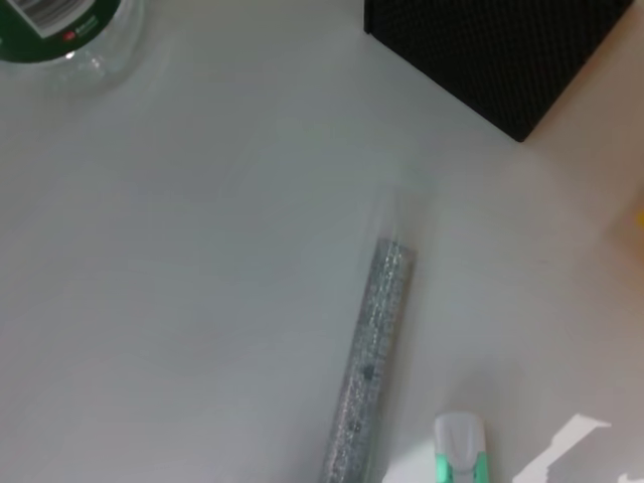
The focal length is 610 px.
If you measured from the camera, would the spot at pixel [389, 336] or the spot at pixel [345, 74] be closer?
Answer:
The spot at pixel [389, 336].
Is the spot at pixel [156, 163] more distant from the camera than 50 cm?
Answer:
No.
What's the z-distance of the spot at pixel [179, 382] from the camera? No need to be exact.
Answer:
Roughly 20 cm.
